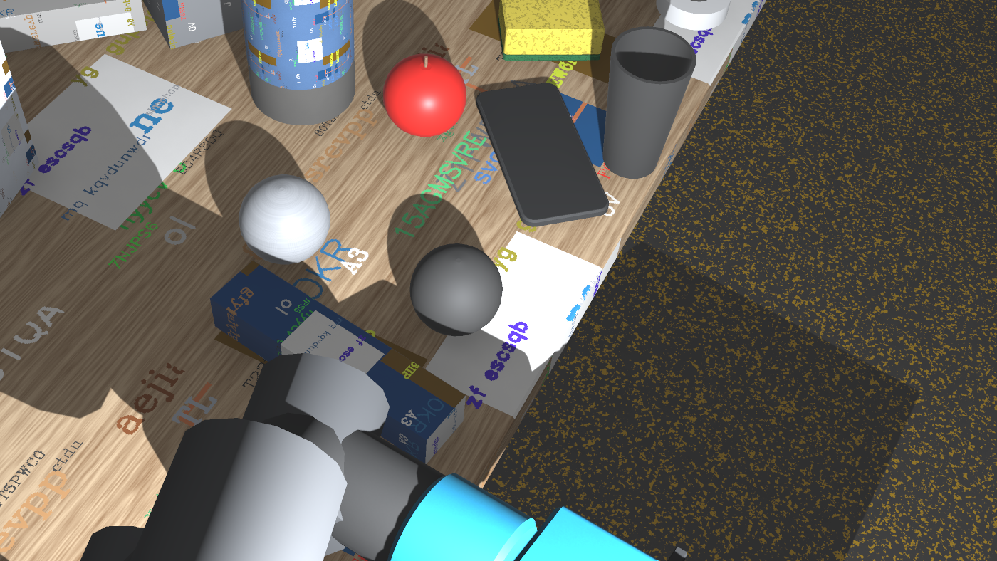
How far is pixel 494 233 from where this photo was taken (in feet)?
3.125

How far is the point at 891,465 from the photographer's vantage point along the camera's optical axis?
1.668m

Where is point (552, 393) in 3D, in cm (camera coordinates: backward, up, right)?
(-169.9, -15.8, 7.5)

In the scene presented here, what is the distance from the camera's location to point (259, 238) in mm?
874

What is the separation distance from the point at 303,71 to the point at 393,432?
1.041ft

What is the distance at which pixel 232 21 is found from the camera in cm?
106.5

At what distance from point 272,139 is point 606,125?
273mm

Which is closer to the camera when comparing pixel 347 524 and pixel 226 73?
pixel 347 524

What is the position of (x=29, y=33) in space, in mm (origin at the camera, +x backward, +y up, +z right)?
(-1028, 209, -397)

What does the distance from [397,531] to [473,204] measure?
45.6cm

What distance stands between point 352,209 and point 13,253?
254 mm

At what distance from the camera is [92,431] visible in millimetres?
818

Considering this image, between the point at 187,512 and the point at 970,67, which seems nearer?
the point at 187,512

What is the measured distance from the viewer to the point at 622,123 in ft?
3.122

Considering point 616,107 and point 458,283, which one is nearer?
point 458,283

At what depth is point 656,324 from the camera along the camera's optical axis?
1.788 meters

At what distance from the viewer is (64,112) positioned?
99.8 cm
